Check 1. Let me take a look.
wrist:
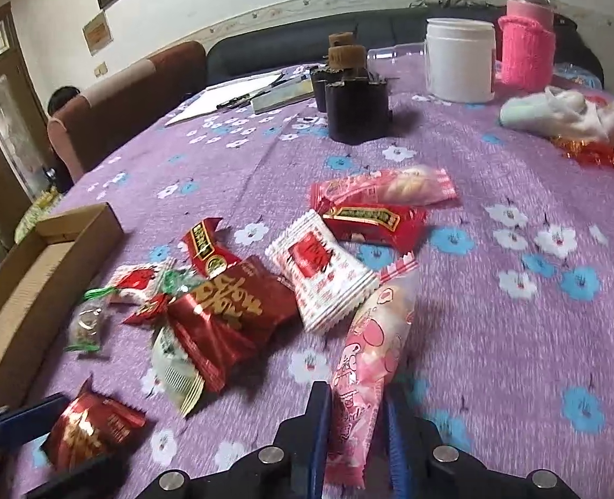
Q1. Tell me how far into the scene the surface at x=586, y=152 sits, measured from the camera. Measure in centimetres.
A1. 19.7

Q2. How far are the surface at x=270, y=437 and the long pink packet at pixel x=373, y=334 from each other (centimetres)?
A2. 6.1

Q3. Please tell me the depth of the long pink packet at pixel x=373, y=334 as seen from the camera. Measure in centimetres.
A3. 11.8

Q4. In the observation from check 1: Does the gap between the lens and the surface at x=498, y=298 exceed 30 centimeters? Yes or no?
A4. No.

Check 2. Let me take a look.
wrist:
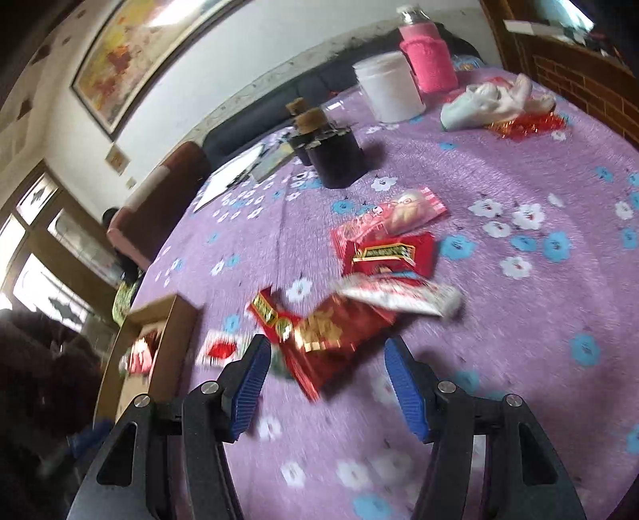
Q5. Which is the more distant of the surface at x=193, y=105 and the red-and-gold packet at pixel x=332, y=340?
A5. surface at x=193, y=105

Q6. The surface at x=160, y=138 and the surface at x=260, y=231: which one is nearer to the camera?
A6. surface at x=260, y=231

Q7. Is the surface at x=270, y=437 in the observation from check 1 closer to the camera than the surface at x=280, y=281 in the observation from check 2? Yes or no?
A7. Yes.

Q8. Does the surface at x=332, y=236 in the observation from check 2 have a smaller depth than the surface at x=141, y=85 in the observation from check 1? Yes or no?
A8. Yes.

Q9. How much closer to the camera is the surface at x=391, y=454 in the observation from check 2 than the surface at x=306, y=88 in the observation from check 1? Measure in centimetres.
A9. 36.2

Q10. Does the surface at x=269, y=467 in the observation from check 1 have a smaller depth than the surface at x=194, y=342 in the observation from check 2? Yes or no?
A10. Yes.

